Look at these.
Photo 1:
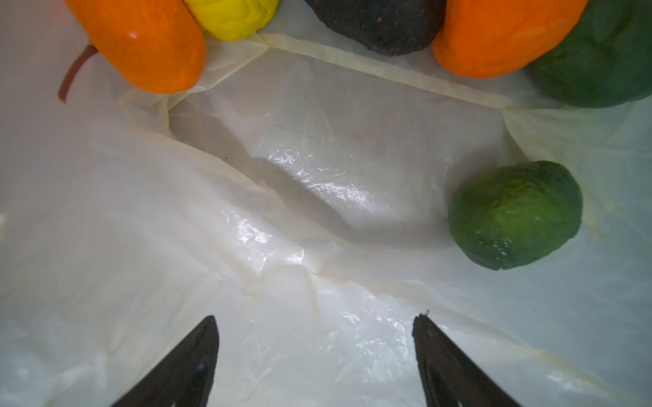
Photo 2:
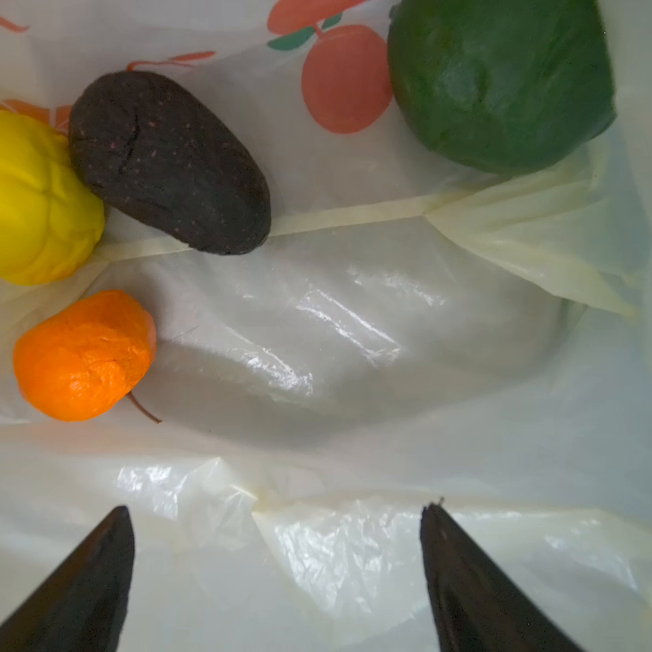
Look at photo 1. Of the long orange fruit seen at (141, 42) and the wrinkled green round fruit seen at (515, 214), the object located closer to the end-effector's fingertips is the wrinkled green round fruit.
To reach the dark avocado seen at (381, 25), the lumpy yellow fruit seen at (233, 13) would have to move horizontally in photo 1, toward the right.
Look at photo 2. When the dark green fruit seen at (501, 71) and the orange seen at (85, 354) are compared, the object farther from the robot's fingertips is the dark green fruit.
